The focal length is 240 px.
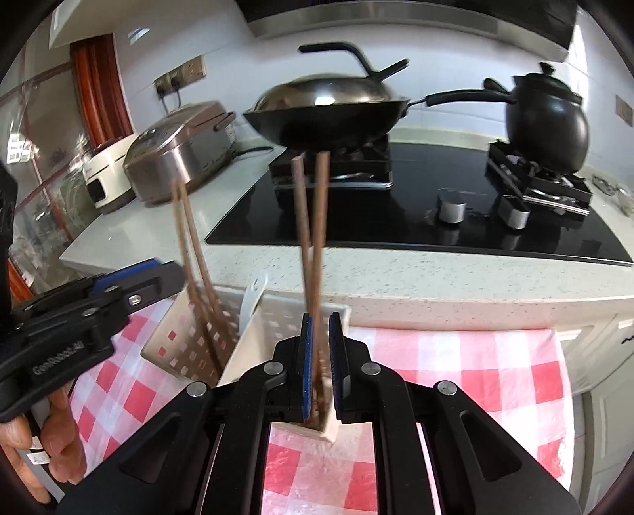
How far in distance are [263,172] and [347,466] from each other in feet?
1.911

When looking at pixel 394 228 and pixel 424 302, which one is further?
pixel 394 228

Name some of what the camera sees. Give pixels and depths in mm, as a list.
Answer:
- holder (190, 337): 196 mm

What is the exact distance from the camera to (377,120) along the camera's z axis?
12.35 inches

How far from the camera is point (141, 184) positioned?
475mm

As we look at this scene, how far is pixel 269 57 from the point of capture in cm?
53.9

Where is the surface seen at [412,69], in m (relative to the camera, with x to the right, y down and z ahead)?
(0.263, -0.540, 0.490)

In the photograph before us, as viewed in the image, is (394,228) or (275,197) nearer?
(394,228)

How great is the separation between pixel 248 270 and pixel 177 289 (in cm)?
15.9

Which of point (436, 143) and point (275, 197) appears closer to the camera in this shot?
point (275, 197)

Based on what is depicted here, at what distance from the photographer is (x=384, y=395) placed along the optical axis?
6.6 cm

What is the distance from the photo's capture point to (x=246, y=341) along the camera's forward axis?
0.560 feet

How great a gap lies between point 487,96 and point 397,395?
475 mm

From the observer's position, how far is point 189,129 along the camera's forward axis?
453mm

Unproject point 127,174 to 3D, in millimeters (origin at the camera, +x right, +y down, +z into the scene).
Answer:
(-498, -228, 462)

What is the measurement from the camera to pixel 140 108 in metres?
0.689

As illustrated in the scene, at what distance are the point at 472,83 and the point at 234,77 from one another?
2.423 ft

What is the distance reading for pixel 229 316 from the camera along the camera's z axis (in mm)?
202
